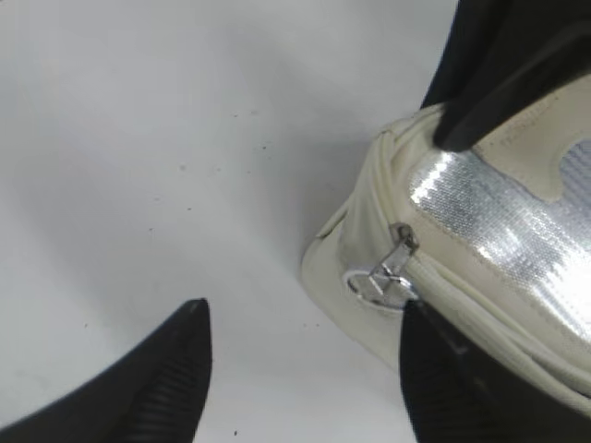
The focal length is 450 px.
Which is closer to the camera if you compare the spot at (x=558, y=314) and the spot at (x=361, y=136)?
the spot at (x=558, y=314)
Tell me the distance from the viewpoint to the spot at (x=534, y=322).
17 cm
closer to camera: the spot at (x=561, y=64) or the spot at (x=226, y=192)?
the spot at (x=561, y=64)
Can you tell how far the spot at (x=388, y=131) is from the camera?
18 cm
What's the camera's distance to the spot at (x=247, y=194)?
33 cm
